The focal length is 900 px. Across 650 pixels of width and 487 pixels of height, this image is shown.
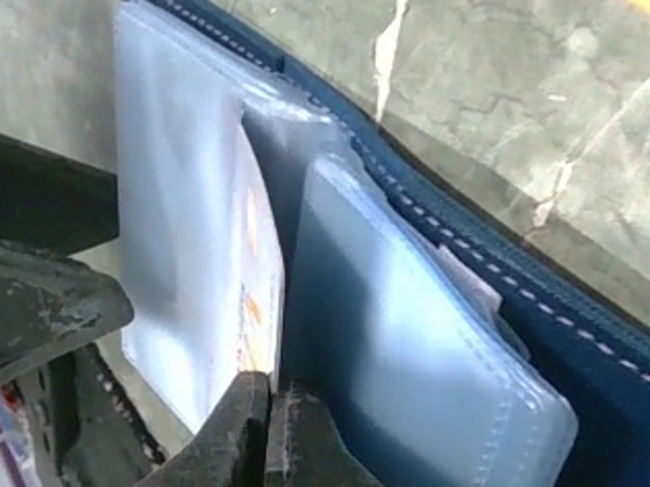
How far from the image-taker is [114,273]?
25.5 cm

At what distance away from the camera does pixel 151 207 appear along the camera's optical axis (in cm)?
20.3

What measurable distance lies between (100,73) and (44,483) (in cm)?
22.9

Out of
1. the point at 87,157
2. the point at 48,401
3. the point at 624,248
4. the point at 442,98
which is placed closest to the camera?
the point at 624,248

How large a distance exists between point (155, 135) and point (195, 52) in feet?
0.088

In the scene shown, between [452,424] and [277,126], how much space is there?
0.197 feet

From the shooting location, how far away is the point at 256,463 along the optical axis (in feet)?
0.355

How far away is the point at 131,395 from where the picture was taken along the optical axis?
0.283 m

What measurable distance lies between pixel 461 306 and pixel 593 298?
18 mm

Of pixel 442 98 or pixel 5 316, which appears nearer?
pixel 442 98

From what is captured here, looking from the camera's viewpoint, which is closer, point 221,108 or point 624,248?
point 624,248

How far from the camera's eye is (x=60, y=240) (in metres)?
0.229

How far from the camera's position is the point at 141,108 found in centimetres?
19.5

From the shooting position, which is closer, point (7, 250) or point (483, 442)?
point (483, 442)

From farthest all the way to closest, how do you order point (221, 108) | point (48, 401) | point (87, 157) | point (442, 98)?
point (48, 401), point (87, 157), point (221, 108), point (442, 98)

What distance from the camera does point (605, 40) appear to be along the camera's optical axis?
10.2 cm

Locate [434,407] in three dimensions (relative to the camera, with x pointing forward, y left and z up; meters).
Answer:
(0.128, -0.016, -0.024)

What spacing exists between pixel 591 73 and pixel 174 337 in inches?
5.21

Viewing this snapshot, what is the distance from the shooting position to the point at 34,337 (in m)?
0.193

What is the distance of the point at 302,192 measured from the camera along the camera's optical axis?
15.4 cm

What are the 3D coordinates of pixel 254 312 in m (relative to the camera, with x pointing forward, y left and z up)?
(0.165, 0.013, -0.013)

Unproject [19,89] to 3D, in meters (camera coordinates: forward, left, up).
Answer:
(0.311, 0.106, 0.053)

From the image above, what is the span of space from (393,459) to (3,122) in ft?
0.832
